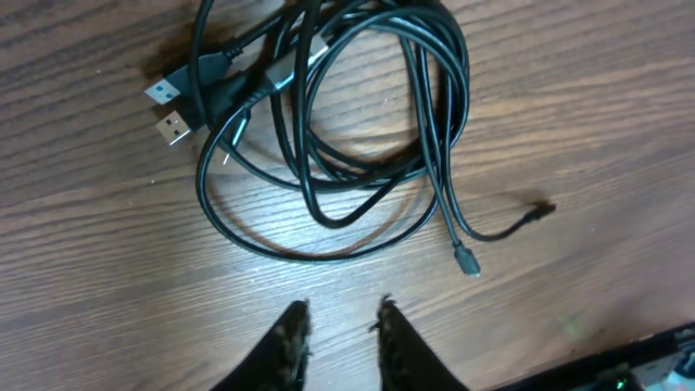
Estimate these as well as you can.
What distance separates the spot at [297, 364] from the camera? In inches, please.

3.0 in.

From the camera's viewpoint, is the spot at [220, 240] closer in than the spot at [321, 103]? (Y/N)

N

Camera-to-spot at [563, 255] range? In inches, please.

I'd estimate 12.4 in.

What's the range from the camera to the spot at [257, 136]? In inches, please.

I'd estimate 7.6 in.

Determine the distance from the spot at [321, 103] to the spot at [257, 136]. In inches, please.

Close to 1.5 in.

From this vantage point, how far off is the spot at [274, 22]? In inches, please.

Roughly 6.5 in.

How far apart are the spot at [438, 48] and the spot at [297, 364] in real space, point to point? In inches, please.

The distance is about 6.4 in.

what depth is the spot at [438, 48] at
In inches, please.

Somewhere near 7.1 in.

